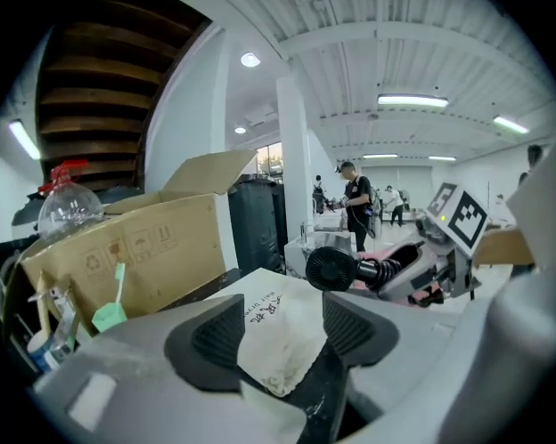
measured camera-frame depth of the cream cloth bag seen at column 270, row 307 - 0.27 m
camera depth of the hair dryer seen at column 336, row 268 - 0.16 m
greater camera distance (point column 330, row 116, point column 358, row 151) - Point column 358, row 151
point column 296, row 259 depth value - 0.84 m
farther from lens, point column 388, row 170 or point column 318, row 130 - Point column 388, row 170
